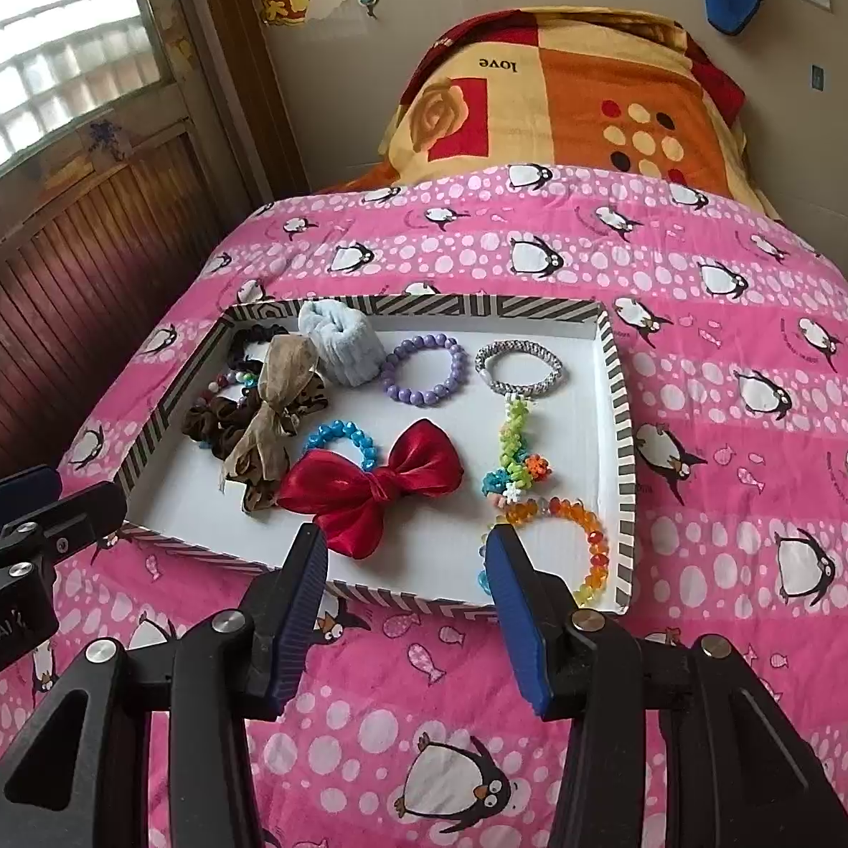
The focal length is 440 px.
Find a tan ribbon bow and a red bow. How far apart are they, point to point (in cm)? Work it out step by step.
Tan ribbon bow: at (257, 460), depth ≈ 27.1 cm
Red bow: at (325, 486), depth ≈ 25.3 cm
Offset in the image plane ≈ 4.9 cm
Depth offset = 27.1 - 25.3 = 1.8 cm
Distance = √(offset in the image plane² + depth offset²) = √(4.9² + 1.8²) = 5.2 cm
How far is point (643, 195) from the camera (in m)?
0.393
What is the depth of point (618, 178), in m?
0.406
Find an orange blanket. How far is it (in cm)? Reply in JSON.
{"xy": [560, 85], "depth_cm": 44.8}
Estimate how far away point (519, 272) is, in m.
0.388
